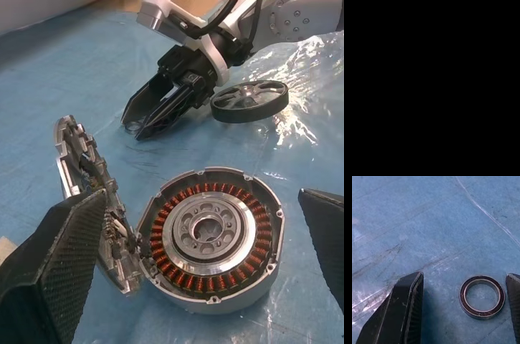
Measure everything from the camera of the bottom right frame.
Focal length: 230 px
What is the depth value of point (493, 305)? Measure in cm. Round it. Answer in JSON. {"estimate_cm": 10}
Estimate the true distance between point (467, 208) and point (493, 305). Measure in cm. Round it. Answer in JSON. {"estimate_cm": 6}
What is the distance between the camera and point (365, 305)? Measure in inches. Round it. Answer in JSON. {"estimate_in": 4}
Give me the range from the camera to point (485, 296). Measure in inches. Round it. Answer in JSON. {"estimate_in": 4}
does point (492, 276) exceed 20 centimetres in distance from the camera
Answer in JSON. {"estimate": false}
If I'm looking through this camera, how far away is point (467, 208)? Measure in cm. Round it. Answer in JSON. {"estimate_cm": 14}
